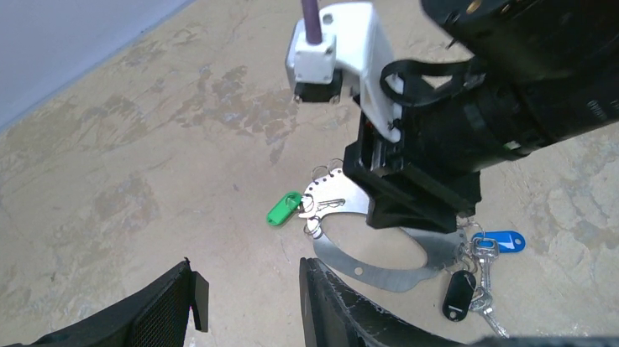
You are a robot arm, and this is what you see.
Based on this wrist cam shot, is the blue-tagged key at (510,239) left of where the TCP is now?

No.

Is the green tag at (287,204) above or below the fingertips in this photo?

Above.

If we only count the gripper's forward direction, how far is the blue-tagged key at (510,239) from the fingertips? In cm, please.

13

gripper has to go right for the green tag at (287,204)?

Yes.

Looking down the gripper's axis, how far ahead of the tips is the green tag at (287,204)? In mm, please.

189

